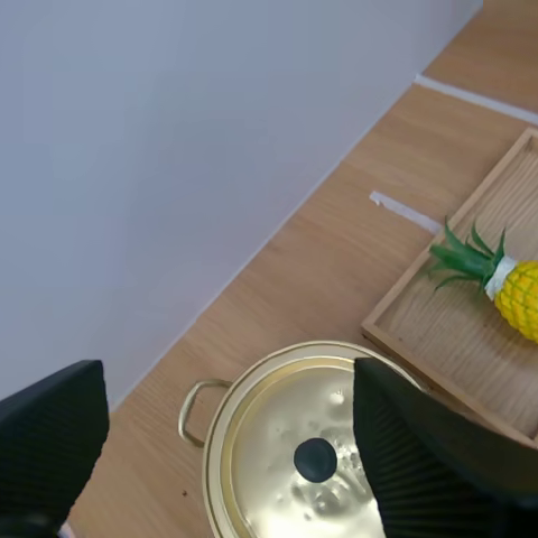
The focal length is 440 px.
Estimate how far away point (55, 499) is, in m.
0.09
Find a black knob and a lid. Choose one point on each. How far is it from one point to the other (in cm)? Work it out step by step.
Black knob: at (314, 458), depth ≈ 27.3 cm
Lid: at (284, 475), depth ≈ 29.8 cm
Gap in the image plane ≈ 2.9 cm
Depth gap = 29.8 − 27.3 = 2.5 cm
Straight-line distance = √(gap in the image plane² + depth gap²) = √(2.9² + 2.5²) = 3.8 cm
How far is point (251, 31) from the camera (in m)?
0.32
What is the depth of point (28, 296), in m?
0.30
